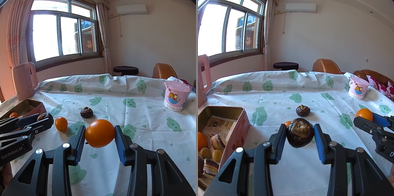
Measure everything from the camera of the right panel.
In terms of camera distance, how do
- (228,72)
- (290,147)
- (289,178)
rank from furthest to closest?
(228,72) → (290,147) → (289,178)

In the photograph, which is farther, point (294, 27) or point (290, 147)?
point (294, 27)

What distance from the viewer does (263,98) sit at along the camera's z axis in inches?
12.11

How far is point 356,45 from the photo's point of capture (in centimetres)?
187.8

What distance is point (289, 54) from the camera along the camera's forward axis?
7.519 feet

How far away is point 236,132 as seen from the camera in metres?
0.132

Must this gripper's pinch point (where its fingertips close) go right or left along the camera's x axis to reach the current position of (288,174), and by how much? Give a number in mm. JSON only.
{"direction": "left", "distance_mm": 20}

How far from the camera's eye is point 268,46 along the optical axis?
1.979 meters

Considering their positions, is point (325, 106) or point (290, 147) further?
point (325, 106)

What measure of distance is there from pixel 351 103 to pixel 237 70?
1681mm

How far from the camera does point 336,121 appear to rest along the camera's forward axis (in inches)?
8.70

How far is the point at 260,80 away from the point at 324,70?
108.7cm

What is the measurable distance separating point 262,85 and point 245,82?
0.269 ft

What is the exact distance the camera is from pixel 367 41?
1.710 m

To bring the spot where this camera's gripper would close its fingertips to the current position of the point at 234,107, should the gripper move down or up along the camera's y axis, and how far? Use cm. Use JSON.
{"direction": "up", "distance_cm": 2.1}

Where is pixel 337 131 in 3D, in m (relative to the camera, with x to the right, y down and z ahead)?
(0.101, 0.080, 0.195)

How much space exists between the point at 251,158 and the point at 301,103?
0.250 m

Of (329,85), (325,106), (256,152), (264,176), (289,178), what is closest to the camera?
(264,176)

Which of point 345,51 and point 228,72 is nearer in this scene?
point 228,72

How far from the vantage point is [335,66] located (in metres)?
1.273

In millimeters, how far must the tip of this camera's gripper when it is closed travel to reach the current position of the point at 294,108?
145

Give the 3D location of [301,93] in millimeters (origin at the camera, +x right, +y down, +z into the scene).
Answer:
(23, -16, 358)

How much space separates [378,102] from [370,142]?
26.0cm

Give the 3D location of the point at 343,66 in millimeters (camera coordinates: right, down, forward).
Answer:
(1325, -914, 2254)

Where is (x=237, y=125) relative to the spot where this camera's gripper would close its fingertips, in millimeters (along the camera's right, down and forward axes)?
(-114, 7, 12)

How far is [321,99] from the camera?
32.7 centimetres

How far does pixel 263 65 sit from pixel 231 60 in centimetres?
110.7
